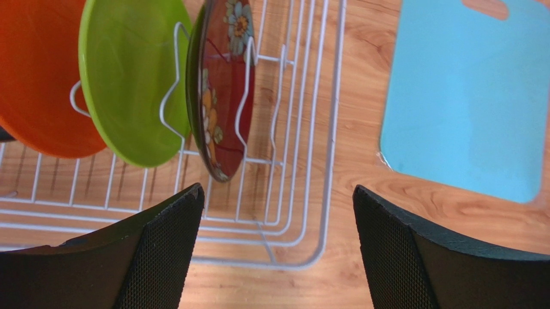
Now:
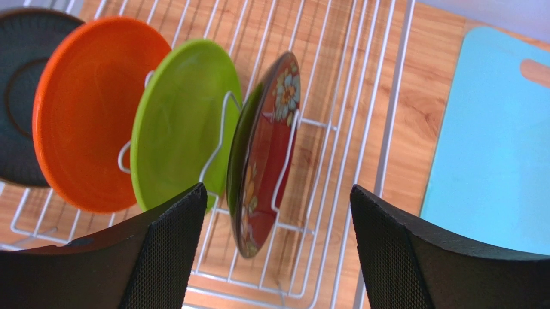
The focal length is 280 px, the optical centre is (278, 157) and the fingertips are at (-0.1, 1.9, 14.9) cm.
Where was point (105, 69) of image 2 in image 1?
[36, 5]
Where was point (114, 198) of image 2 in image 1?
[77, 141]
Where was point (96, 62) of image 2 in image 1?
out of view
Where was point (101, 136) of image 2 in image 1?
[47, 73]
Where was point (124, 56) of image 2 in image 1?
out of view
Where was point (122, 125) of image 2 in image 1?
[66, 61]
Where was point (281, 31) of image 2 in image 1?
out of view
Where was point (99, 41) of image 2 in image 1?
out of view
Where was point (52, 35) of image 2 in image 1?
out of view
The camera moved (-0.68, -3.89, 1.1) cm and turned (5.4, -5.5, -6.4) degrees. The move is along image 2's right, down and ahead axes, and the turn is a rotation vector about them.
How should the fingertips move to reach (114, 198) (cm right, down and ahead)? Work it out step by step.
Match in image 1: (77, 141)
Lens distortion: small
Corrected for the turn = (77, 141) rotated by (-5.4, 5.5, 6.4) degrees = (117, 148)
Shift in y = 148 - 198 = -50 px
Pixels from centre = 148 - 157 = -9 px
Depth = (focal length · move down - pixels from centre · move ahead) / shift = (280 · (-3.89) - (-9) · 1.1) / (-50) = (-1089.2 - (-9.9)) / (-50) = -1079.3 / (-50) = 21.6 cm
Right of the camera ≈ -12.9 cm
Down from the camera ≈ 3.2 cm
Offset = (right, down, depth) - fingertips = (-12.9, 3.2, 21.6) - (-0.1, 1.9, 14.9) = (-12.8, 1.3, 6.7) cm
Is that point where the fingertips would close? no
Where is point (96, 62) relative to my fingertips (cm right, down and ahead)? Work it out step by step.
Match in image 1: out of view, so can't triangulate
Estimated depth ≈ 17.3 cm
Right of the camera ≈ -11.4 cm
Down from the camera ≈ -6.0 cm
Offset = (right, down, depth) - fingertips = (-11.4, -6.0, 17.3) - (-0.1, 1.9, 14.9) = (-11.3, -7.9, 2.4) cm
Is that point where the fingertips would close? no
